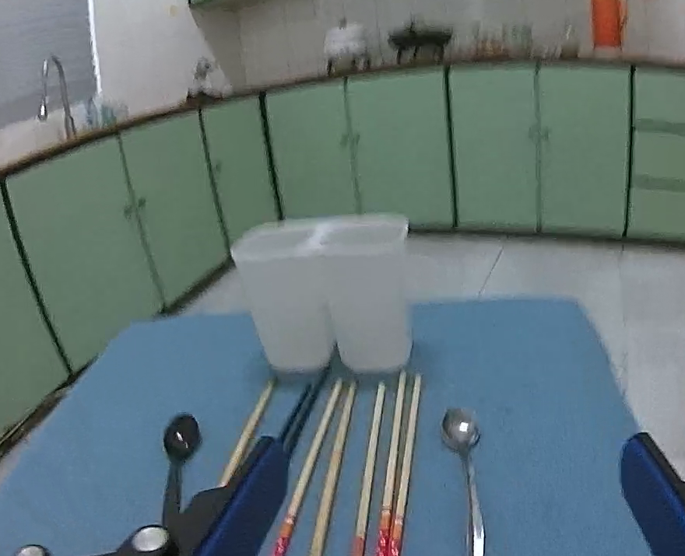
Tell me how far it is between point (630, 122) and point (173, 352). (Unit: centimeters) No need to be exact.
170cm.
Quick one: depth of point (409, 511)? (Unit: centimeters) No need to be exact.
28cm.
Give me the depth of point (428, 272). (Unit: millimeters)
1773mm.
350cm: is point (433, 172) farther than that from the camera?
Nope.
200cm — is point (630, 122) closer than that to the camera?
Yep.
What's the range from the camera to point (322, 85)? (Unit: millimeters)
2039mm.
